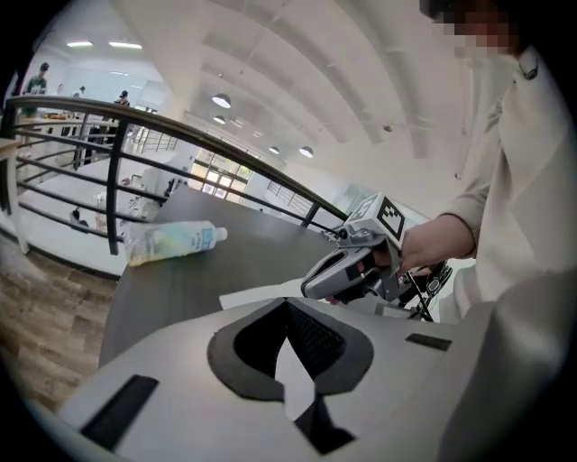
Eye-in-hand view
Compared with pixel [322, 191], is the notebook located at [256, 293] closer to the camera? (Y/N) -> Y
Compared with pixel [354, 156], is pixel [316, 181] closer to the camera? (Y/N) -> N
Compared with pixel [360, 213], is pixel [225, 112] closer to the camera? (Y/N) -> N
